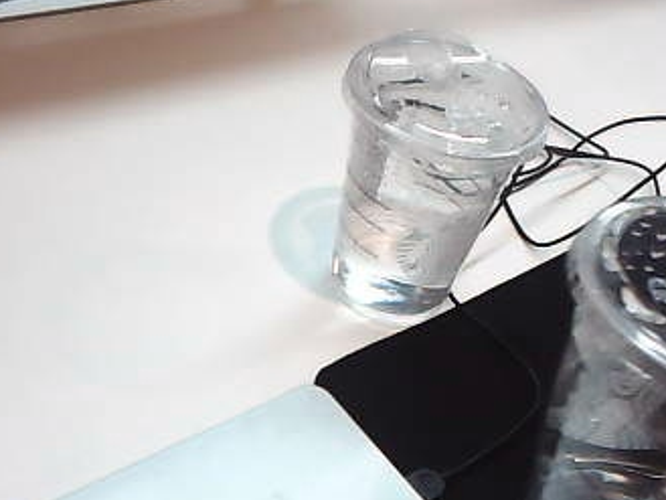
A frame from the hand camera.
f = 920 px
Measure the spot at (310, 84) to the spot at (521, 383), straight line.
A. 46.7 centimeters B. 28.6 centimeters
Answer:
B. 28.6 centimeters
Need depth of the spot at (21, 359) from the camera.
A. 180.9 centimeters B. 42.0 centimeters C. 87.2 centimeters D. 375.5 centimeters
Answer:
B. 42.0 centimeters
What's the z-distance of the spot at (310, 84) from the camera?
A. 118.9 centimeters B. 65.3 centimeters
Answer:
B. 65.3 centimeters
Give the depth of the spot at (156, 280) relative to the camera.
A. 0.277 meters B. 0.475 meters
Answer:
B. 0.475 meters
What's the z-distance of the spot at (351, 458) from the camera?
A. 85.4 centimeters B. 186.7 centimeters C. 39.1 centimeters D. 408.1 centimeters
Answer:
C. 39.1 centimeters
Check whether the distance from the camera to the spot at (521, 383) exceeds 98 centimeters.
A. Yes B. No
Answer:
B. No
